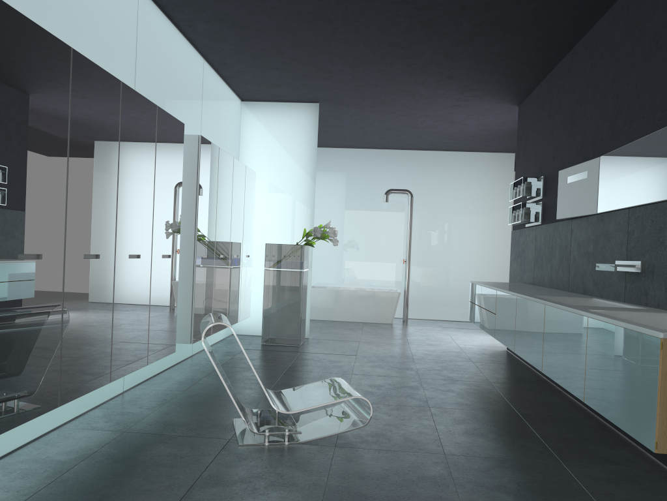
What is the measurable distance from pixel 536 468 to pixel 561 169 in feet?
12.9

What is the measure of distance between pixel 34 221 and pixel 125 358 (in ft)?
5.23

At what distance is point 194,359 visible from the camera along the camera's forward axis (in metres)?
7.18

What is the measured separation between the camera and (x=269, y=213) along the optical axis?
9308mm

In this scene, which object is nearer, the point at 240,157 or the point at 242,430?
the point at 242,430

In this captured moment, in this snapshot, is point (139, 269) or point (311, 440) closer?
point (311, 440)

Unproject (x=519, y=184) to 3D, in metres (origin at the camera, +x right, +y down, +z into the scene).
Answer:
(2.60, -1.10, 8.08)

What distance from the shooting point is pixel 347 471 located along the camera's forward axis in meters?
3.67

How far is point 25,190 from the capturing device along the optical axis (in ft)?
10.3

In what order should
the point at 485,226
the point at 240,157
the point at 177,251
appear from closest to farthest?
the point at 177,251 → the point at 240,157 → the point at 485,226

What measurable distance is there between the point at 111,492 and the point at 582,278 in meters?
4.65

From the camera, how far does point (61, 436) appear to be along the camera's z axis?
13.5 feet

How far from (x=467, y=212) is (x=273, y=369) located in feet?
24.5

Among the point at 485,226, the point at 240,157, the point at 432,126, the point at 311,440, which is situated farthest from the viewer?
the point at 485,226

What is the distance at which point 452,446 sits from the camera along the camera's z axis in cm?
426

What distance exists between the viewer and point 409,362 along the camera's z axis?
7598 millimetres

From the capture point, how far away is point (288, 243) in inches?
366

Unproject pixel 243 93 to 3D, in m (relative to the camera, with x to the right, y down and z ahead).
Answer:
(-1.39, -2.61, 8.91)

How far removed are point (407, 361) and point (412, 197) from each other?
532 cm

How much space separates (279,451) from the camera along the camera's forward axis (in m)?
3.99

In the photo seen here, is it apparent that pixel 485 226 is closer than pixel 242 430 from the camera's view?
No

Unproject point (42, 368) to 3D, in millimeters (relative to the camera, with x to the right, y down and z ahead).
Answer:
(-1701, 618, 3378)

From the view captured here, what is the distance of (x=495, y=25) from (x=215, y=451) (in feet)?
16.0
